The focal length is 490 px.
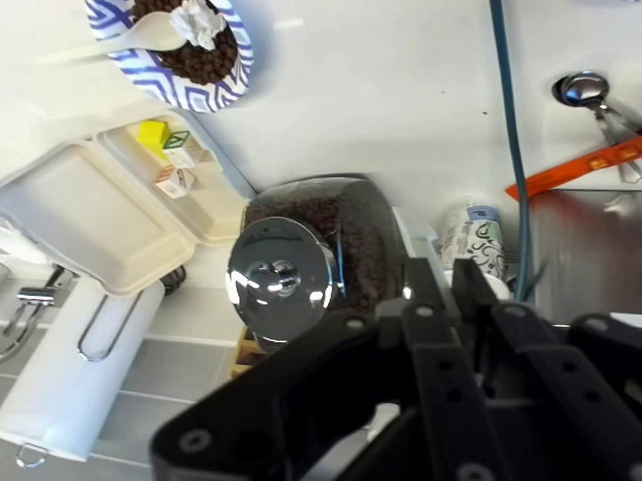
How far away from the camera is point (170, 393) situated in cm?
87.3

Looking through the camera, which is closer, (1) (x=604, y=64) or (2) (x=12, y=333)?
(1) (x=604, y=64)

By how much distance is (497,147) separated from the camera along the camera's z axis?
492 mm

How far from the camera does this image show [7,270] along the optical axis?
1197mm

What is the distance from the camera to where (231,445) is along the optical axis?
85 mm

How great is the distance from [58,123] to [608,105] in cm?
62.5

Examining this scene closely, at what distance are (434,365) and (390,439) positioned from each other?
0.02m

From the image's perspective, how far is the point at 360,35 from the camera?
43.1 centimetres

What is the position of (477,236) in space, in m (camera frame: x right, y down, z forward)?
(0.168, -0.005, 0.517)

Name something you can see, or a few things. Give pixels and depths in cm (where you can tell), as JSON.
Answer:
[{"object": "chrome-lidded glass jar", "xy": [380, 207]}, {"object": "beige clamshell box", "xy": [112, 210], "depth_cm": 71.4}]

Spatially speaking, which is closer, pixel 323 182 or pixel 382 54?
pixel 382 54

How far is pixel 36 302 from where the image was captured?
1103 millimetres

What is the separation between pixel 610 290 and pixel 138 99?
1.745ft

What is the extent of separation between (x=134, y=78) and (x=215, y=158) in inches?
4.63

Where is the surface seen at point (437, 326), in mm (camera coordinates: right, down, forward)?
(28, 21, 119)

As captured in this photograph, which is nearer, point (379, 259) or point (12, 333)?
point (379, 259)

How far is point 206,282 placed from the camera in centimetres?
93.5

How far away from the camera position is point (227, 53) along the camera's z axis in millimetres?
464
